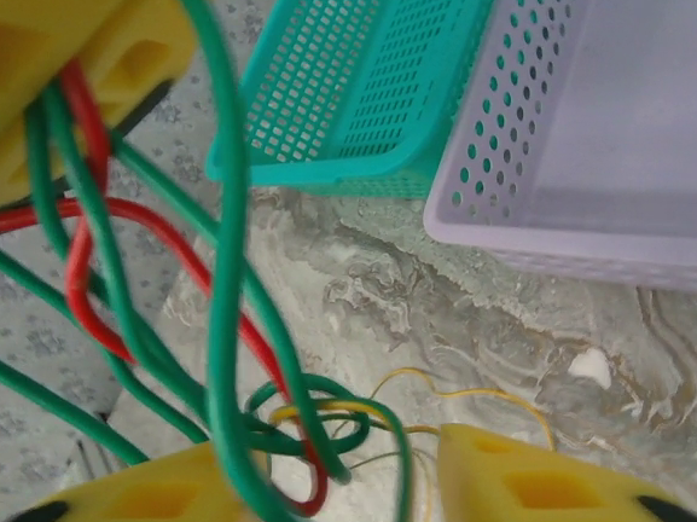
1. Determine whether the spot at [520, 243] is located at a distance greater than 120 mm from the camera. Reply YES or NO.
YES
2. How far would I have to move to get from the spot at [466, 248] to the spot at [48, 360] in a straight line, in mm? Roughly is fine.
574 mm
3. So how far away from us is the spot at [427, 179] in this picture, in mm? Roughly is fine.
282 mm
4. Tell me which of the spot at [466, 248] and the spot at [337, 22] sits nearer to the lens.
the spot at [466, 248]
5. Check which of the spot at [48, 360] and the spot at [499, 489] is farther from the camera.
the spot at [48, 360]
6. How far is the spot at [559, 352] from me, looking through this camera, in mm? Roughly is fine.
256 mm
